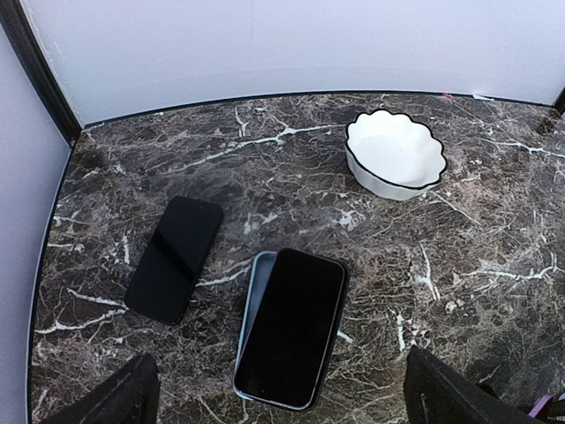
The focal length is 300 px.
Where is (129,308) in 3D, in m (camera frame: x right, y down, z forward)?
(-0.158, 0.103, 0.291)

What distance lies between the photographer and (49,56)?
1.157 feet

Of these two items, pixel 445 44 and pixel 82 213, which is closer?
pixel 82 213

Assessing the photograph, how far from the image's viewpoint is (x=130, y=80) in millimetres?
432

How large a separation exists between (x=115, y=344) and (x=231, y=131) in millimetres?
323

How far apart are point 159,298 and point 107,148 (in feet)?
0.885

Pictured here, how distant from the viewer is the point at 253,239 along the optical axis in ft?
1.108

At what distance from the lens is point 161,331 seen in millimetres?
280

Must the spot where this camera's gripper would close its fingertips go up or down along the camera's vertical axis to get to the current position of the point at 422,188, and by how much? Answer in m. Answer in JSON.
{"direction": "up", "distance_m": 0.082}

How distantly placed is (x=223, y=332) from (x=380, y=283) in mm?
171

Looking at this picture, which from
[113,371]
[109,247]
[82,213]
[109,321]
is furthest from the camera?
[82,213]

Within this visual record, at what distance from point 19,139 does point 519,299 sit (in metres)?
0.731

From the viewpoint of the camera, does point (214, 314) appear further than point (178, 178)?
No

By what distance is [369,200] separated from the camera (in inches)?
14.37

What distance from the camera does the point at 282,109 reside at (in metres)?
0.456

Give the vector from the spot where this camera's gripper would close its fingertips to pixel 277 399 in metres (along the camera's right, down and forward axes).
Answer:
(0.000, 0.105, 0.133)

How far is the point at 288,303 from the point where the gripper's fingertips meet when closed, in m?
0.180

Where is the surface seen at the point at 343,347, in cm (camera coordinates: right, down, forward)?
(6.7, 13.2, 27.3)

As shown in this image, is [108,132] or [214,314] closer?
[214,314]

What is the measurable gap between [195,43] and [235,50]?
0.063m

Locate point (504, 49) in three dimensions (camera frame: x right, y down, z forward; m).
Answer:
(0.470, -0.336, 0.432)

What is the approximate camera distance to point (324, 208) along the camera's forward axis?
0.359 metres

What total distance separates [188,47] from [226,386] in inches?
17.85

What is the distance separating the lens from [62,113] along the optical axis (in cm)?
42.5

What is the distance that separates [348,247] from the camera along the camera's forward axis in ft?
1.088

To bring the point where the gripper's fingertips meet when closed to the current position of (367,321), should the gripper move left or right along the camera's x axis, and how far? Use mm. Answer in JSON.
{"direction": "right", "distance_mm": 92}

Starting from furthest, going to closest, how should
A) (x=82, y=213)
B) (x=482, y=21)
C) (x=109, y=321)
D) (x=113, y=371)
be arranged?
(x=482, y=21) > (x=82, y=213) > (x=109, y=321) > (x=113, y=371)
